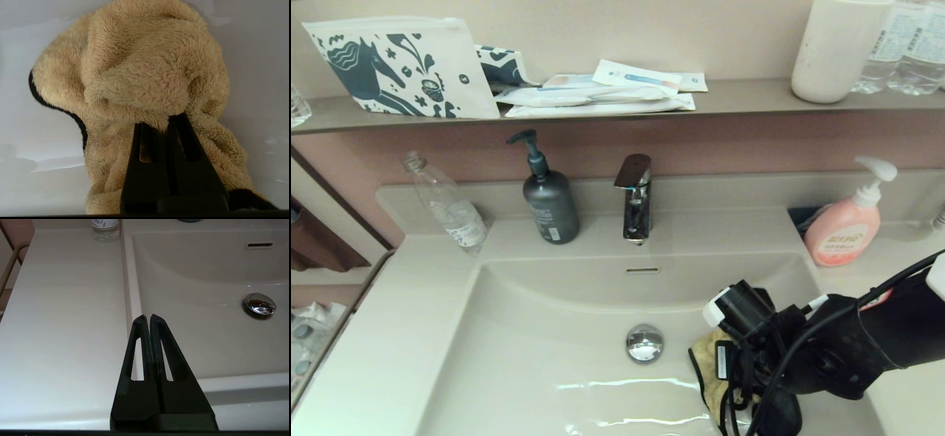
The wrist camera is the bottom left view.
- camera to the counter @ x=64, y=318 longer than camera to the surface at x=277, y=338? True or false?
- False
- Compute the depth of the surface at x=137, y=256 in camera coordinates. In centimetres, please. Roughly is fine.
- 40 cm
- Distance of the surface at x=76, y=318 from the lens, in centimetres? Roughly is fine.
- 33 cm
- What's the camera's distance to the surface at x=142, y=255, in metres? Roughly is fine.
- 0.43 m
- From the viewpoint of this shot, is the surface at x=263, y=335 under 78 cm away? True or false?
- True
